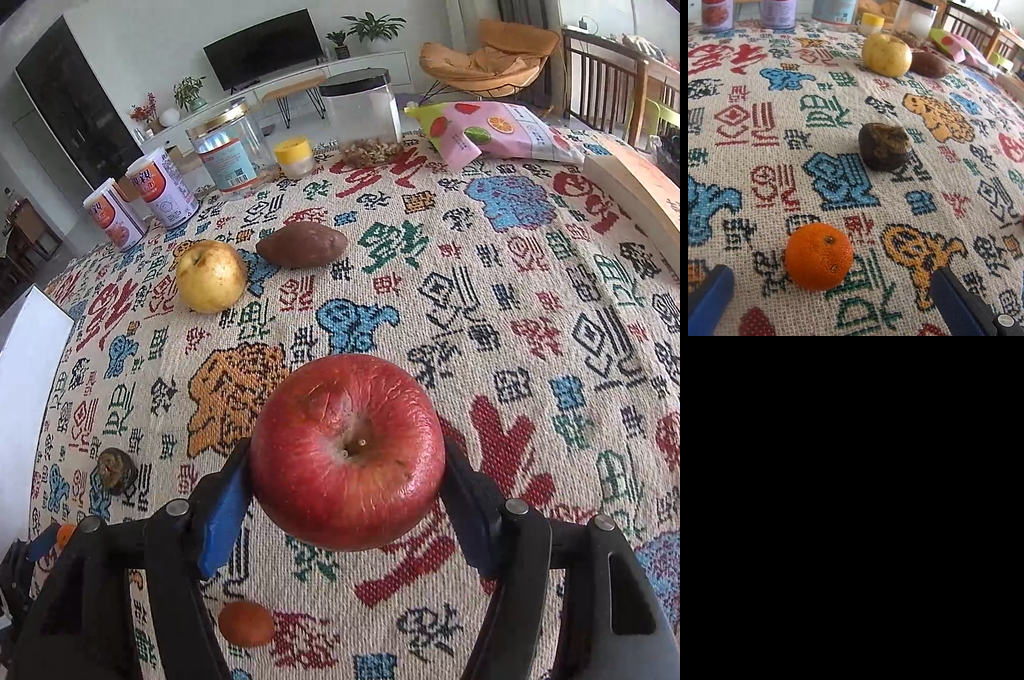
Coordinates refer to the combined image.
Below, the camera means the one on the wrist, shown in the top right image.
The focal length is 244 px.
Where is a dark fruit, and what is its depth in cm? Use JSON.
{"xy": [884, 145], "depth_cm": 16.3}
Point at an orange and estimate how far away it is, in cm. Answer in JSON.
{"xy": [819, 256], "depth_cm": 10.3}
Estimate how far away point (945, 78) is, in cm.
35.1
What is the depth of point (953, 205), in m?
0.170
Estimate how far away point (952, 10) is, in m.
1.601
